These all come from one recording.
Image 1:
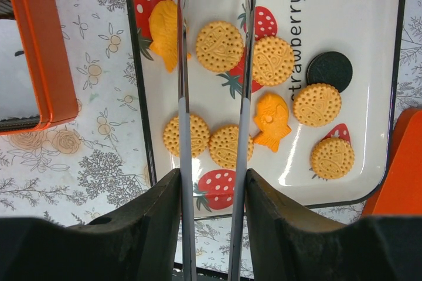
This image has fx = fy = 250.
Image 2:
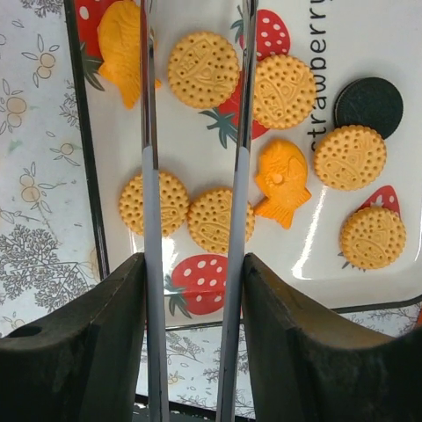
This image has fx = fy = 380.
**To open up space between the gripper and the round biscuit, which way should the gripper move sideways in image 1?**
Left.

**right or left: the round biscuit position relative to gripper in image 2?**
Right.

